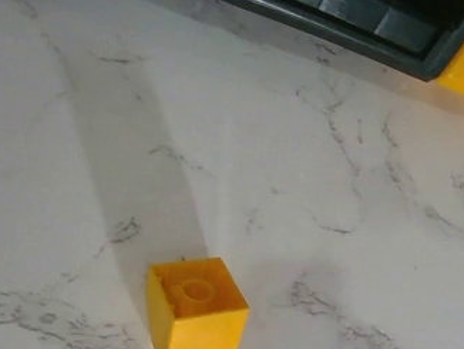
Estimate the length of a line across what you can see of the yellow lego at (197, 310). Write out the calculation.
Physical size ≈ 4.1 cm
Edges: (147, 320), (244, 301)
Apparent size = √((244 - 147)² + (320 - 301)²) = 99 px
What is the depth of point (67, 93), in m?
0.219
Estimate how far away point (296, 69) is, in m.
0.274
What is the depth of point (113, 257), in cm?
22.3
